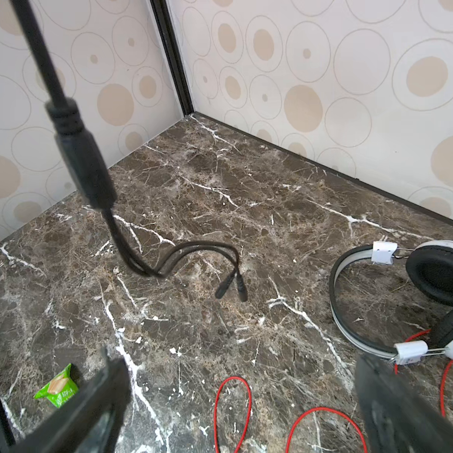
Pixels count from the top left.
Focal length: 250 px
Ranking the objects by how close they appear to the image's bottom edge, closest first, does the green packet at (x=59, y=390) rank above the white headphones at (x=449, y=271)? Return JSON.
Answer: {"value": "yes"}
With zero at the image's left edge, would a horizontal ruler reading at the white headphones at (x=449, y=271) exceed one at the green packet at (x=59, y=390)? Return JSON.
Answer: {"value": "yes"}
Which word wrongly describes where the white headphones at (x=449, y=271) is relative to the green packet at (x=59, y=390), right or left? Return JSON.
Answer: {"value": "left"}
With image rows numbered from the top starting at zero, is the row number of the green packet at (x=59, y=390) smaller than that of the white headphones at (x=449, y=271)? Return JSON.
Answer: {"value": "no"}
